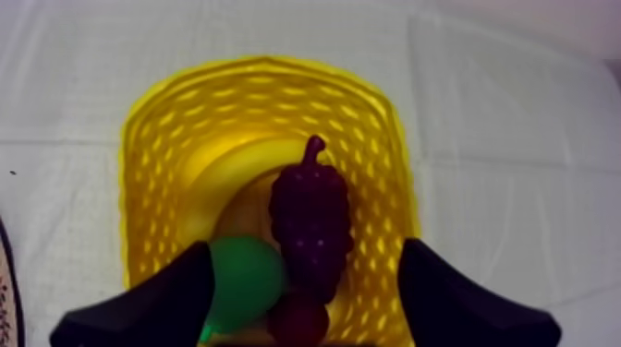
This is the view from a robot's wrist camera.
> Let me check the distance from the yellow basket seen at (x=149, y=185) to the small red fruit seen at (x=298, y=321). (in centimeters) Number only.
12.9
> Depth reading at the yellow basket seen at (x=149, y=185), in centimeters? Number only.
20.9
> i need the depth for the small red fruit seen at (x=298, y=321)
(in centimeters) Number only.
21.9
